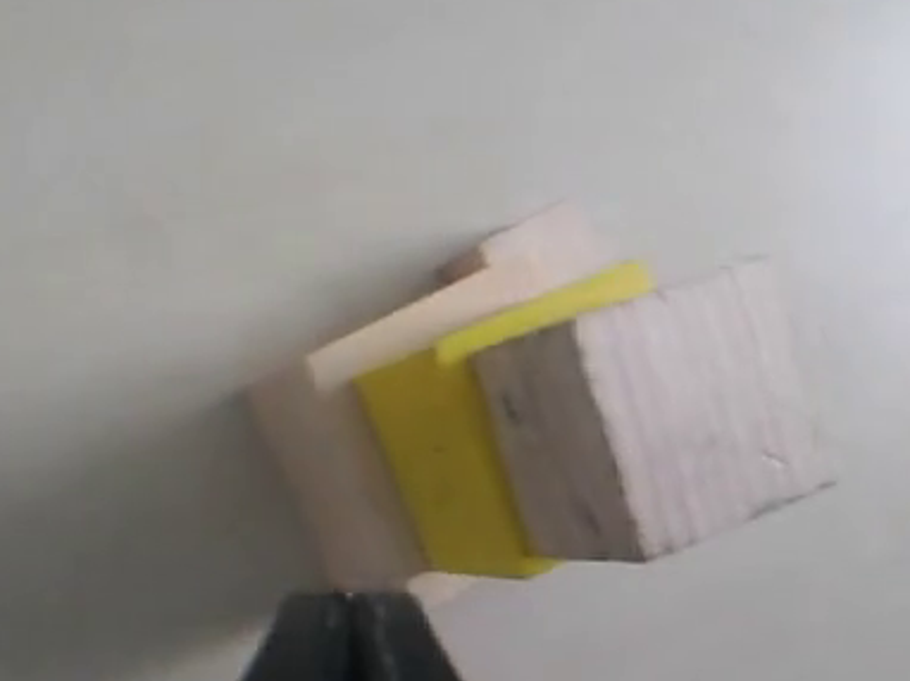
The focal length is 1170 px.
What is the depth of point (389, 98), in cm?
42.8
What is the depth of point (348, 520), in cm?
34.5
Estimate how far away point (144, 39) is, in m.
0.403
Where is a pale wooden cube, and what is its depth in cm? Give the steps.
Pixel: (651, 420)
Edges: (509, 471), (797, 378)
Span in pixels = √((797 - 509)² + (471 - 378)²) = 303 px
Actual span ≈ 6.4 cm
Depth = focal length · actual span / span in pixels = 1170 · 6.4 / 303 = 24.7 cm
